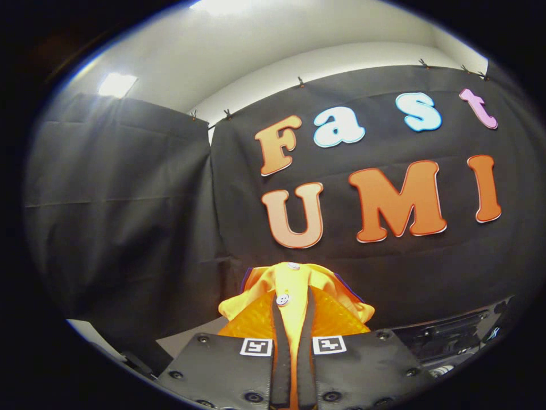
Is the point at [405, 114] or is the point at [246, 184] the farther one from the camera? point at [246, 184]
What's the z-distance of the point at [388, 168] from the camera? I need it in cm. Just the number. 58.8
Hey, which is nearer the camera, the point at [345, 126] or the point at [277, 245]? point at [345, 126]
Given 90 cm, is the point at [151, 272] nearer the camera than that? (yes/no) Yes.
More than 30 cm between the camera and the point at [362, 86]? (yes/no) Yes.
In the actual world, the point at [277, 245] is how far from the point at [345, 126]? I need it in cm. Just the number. 70.7
